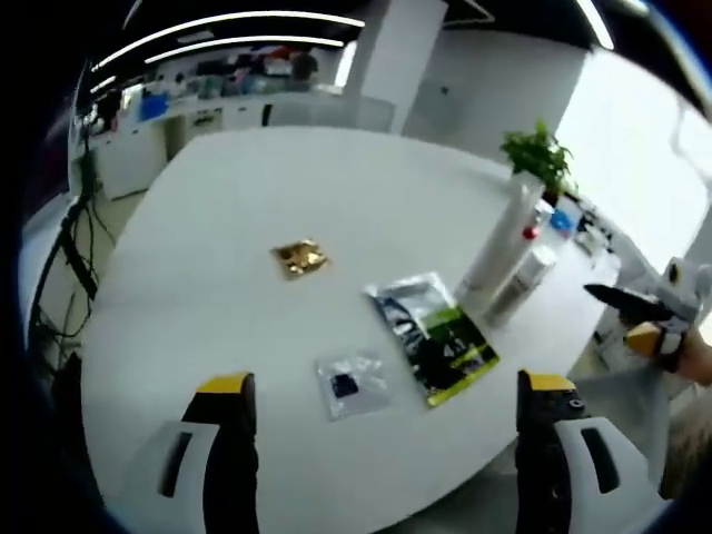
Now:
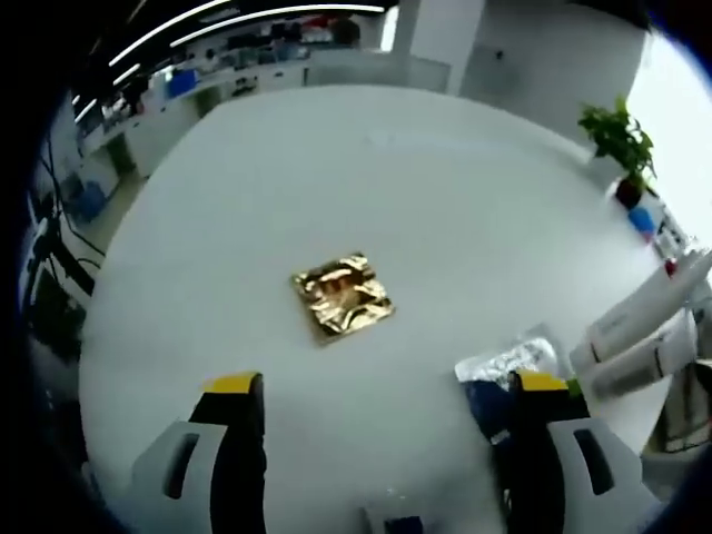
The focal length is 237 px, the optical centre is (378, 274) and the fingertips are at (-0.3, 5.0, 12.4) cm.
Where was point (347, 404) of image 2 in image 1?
[306, 307]
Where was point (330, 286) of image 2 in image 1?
[295, 252]
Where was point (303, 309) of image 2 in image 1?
[279, 263]
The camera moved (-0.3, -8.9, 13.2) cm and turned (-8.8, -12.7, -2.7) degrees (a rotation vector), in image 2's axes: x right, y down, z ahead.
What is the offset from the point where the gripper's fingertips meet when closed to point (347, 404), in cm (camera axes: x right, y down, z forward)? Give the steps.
Match in image 1: (306, 307)
Lens distortion: too large to triangulate
Depth ≈ 13.3 cm
Right of the camera ≈ -2.0 cm
Down from the camera ≈ 8.3 cm
From the fingertips = (right, down, depth) − fingertips = (-2.0, 8.3, 13.3) − (-0.3, 5.0, 12.4) = (-1.7, 3.3, 0.9) cm
Between the fingers? no
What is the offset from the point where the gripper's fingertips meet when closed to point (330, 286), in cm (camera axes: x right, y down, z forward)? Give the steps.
Match in image 1: (295, 252)
Lens distortion: small
Corrected for the turn = (295, 252) rotated by (8.8, 12.7, 2.7) degrees = (351, 214)
Parallax in y = 214 − 286 = -72 px
Pixels from centre = 214 − 274 = -60 px
Depth = (focal length × move down − pixels from centre × move ahead) / parallax = (237 × (-8.9) − (-60) × 13.2) / (-72) = (-2109.3 − (-792)) / (-72) = -1317.3 / (-72) = 18.3 cm
Right of the camera = (x − centre x) × depth / focal length = (330 − 378) × 18.3 / 237 = -3.7 cm
Down from the camera = (y − centre y) × depth / focal length = (286 − 274) × 18.3 / 237 = 0.9 cm
From the fingertips = (right, down, depth) − fingertips = (-3.7, 0.9, 18.3) − (-0.3, 5.0, 12.4) = (-3.4, -4.1, 5.9) cm
Between the fingers? no
